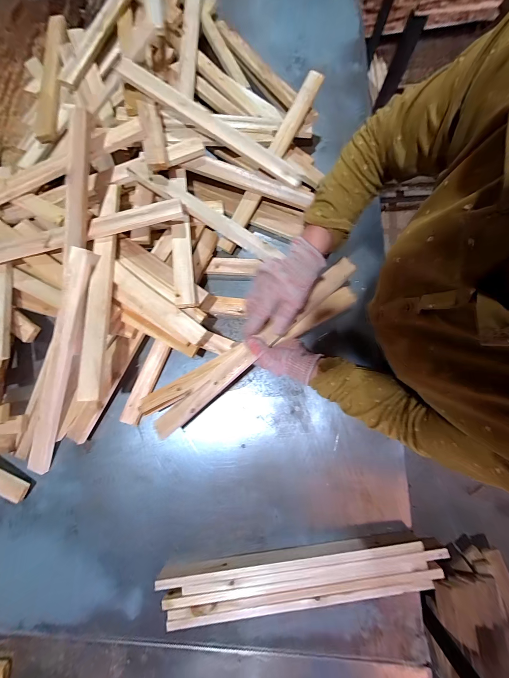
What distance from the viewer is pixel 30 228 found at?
564 mm

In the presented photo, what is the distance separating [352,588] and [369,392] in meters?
0.38

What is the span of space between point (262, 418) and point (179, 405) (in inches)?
7.55

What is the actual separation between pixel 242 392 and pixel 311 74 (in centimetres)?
80.3

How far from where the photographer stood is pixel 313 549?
18.55 inches

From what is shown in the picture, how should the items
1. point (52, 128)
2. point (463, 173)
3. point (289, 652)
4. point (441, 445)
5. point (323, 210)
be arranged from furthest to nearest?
point (52, 128) → point (289, 652) → point (323, 210) → point (441, 445) → point (463, 173)

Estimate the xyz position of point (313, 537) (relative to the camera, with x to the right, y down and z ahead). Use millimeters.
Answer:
(123, 416, 496)

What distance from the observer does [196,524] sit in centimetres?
48.7

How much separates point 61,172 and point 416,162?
695mm

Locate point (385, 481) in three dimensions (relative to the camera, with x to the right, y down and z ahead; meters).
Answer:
(0.280, 0.306, 0.509)

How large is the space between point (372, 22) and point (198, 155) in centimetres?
184.5

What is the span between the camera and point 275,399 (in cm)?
55.2

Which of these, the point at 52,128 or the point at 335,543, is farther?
the point at 52,128

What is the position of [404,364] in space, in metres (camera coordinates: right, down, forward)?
(0.173, 0.030, 0.275)

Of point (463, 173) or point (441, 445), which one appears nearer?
point (463, 173)

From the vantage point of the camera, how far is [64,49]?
65.3 cm

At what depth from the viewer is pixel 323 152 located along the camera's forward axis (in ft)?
2.21

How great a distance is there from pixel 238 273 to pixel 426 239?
42.5 centimetres

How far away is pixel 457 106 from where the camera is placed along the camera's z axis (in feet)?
0.69

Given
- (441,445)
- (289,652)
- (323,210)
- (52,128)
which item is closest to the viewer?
(441,445)

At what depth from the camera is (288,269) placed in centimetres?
35.8

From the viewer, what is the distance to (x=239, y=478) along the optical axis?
1.710 feet

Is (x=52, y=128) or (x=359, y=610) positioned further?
(x=52, y=128)
